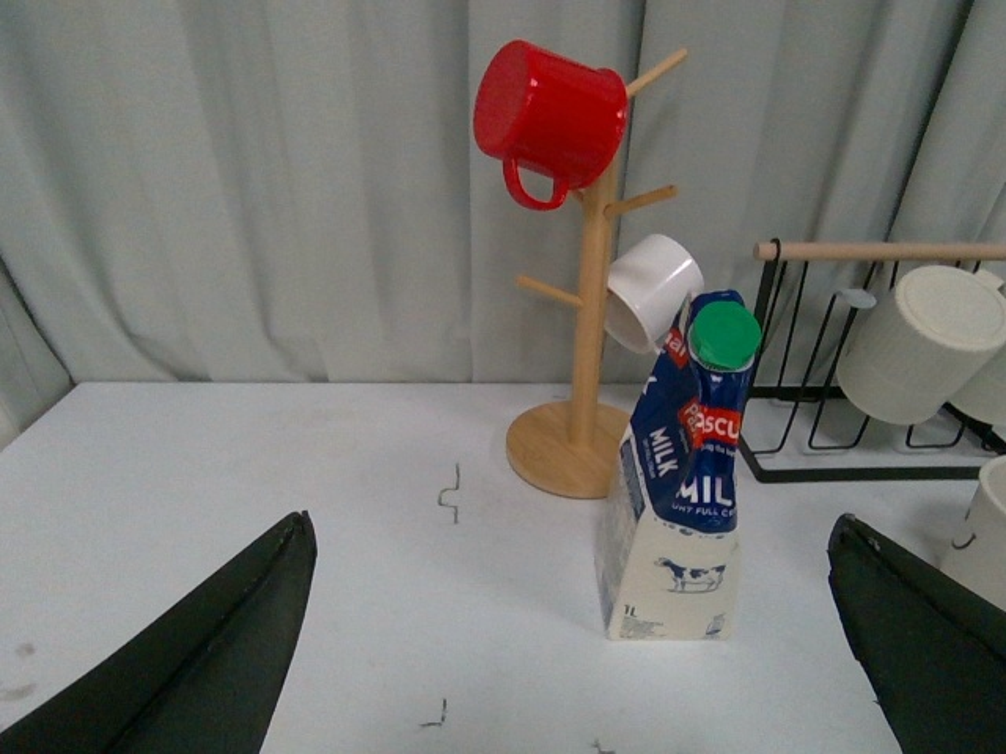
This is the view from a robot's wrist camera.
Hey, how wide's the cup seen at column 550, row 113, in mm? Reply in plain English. It measures about 88 mm.
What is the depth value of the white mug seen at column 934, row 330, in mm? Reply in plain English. I'd estimate 408 mm.
